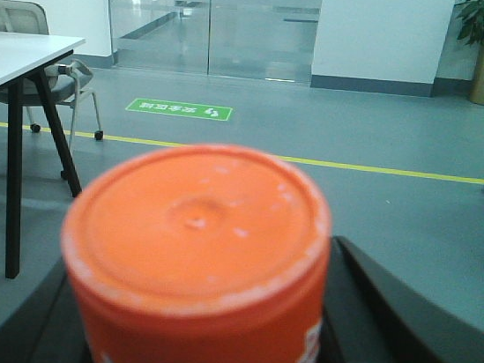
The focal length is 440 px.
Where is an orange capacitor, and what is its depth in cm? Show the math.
Position in the image: (195, 217)
Edges: (64, 259), (328, 259)
Size in pixels = 328 - 64 = 264 px
True size ≈ 4.4 cm
Depth = focal length × true size / size in pixels = 440 × 4.4 / 264 = 7.3 cm
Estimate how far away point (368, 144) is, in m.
2.763
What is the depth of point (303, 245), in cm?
7.1
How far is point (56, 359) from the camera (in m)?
0.072
